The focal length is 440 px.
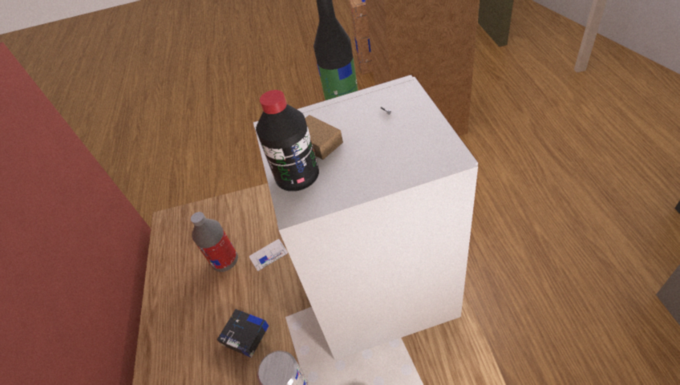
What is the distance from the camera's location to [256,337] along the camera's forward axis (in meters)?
0.929

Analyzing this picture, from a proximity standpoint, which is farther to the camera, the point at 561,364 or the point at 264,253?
the point at 561,364

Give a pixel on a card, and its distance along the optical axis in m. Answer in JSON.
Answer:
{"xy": [268, 254], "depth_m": 1.098}

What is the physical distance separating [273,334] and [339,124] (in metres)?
0.513

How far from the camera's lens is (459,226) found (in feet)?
2.217

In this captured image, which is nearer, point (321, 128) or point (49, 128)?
point (321, 128)

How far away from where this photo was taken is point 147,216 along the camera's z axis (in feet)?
8.225

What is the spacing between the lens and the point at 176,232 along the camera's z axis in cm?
119.5

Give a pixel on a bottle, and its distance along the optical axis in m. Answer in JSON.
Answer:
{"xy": [213, 242], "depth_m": 1.004}

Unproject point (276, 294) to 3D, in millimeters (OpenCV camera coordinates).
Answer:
(-147, 236, 1021)

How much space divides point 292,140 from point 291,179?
6.5 centimetres

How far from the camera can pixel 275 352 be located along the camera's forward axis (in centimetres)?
81.4

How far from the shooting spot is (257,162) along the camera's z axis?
2.666m

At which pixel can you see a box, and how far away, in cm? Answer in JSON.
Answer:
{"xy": [243, 333], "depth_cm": 93.7}

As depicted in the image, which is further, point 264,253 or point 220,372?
point 264,253

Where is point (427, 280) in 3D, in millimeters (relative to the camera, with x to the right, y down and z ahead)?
(151, 153, 768)

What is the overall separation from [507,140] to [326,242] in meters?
2.116

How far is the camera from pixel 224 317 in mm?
1003

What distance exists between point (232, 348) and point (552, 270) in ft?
4.952

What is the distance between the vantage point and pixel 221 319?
100.0 centimetres
